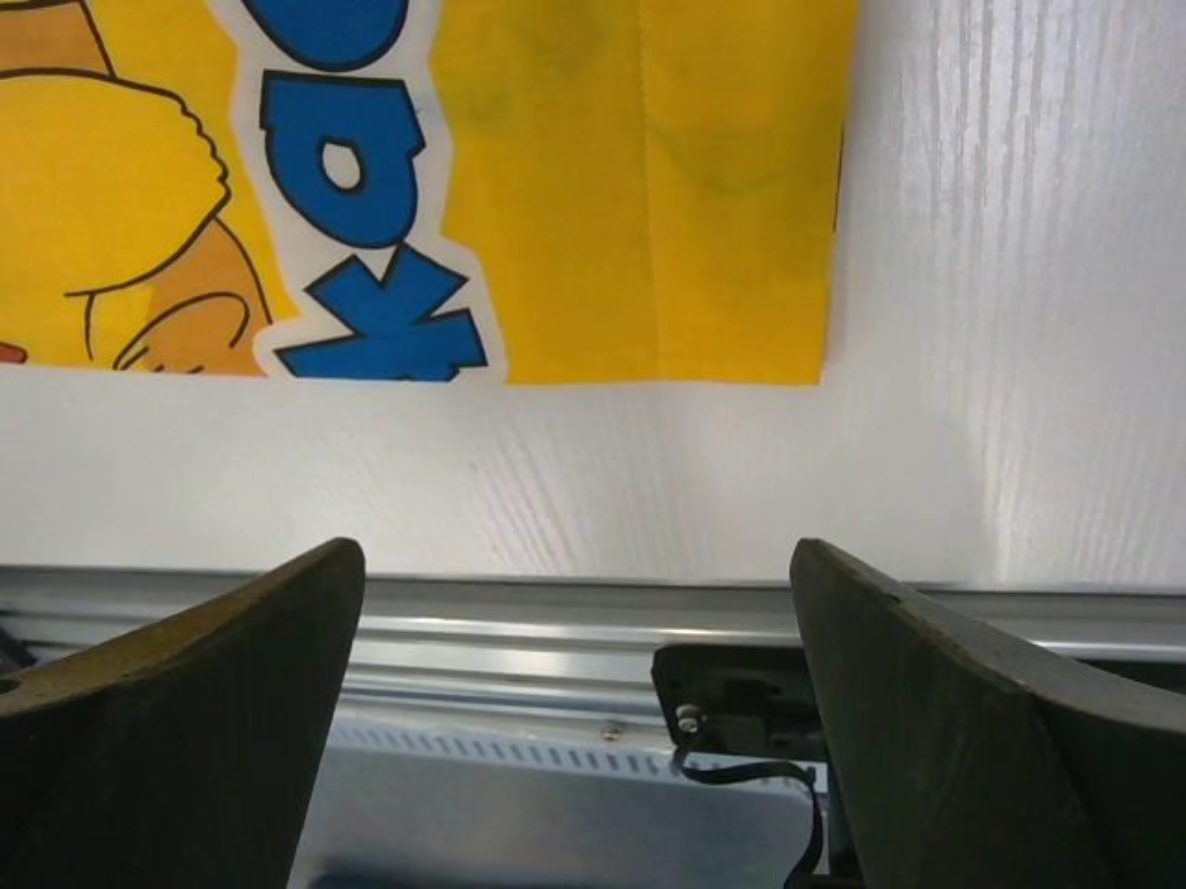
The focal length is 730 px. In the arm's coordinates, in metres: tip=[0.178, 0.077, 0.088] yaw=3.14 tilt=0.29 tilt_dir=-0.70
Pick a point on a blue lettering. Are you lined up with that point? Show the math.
Blue lettering: pixel (315, 112)
Where the gripper would land: (638, 355)
Error right in the image ~ -0.083 m
Error up in the image ~ 0.061 m
Image right, in the arm's axes = (cos(yaw), sin(yaw)) = (cos(3.14), sin(3.14)) = (-1.000, 0.002)
Image up, in the arm's axes = (-sin(yaw), cos(yaw)) = (-0.002, -1.000)
Move = error right * image right + error up * image up = -0.083 * (-1.000, 0.002) + 0.061 * (-0.002, -1.000) = (0.083, -0.061) m
Target = tip + move = (0.178, 0.077) + (0.083, -0.061) = (0.261, 0.016) m
Length of the move = sqrt(0.083**2 + (-0.061)**2) = 0.103 m
Lined up (within 0.02 m)? 0.103 >= 0.02, so no
